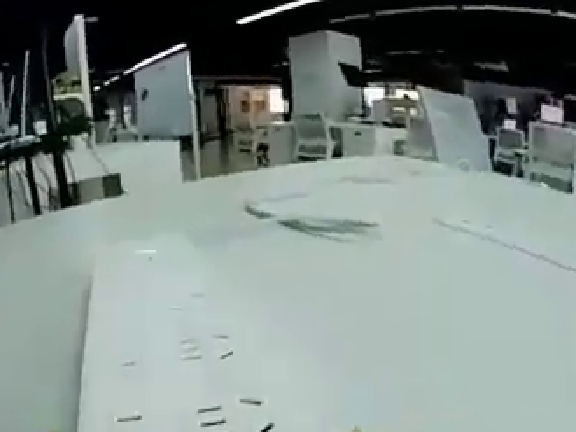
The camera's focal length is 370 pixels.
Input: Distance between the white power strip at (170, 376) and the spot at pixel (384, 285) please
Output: 199 mm
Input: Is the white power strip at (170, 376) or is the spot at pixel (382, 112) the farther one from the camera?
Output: the spot at pixel (382, 112)
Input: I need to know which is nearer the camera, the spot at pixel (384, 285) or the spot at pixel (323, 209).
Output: the spot at pixel (384, 285)
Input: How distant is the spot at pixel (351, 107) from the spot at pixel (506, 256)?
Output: 6599 mm
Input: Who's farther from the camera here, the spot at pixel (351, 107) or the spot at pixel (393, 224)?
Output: the spot at pixel (351, 107)
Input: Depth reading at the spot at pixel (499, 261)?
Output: 322 mm
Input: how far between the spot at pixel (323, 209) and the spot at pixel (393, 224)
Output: 101 mm
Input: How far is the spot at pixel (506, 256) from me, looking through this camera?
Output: 337 mm
